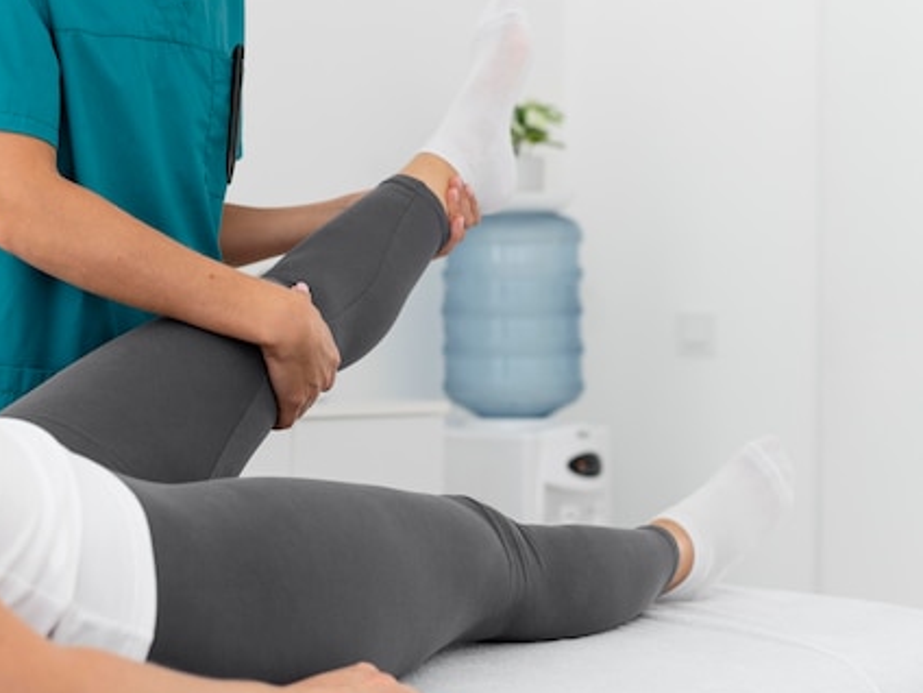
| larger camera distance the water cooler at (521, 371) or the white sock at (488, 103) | water cooler |
